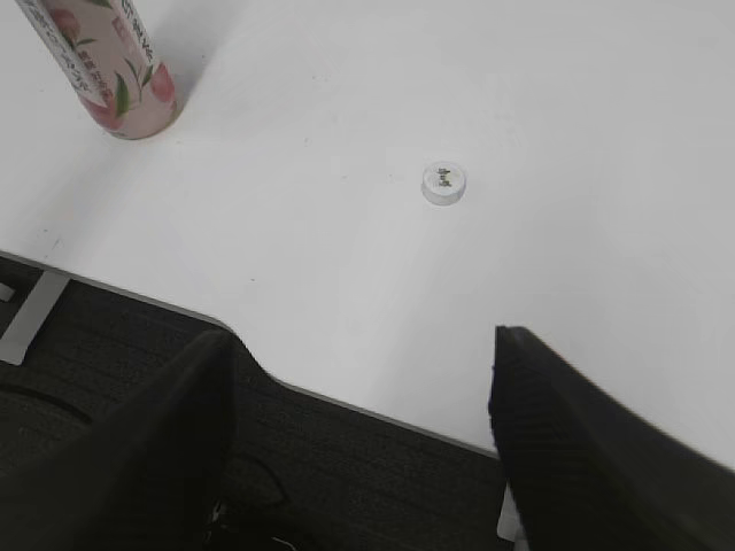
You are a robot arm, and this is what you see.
remaining stroke from the fingertips to the small white cap seen at (445, 180) = 26.9 centimeters.
left or right from the gripper to the small white cap seen at (445, 180) = Right.
distance, fingertips to the bottle = 31.5 centimeters.
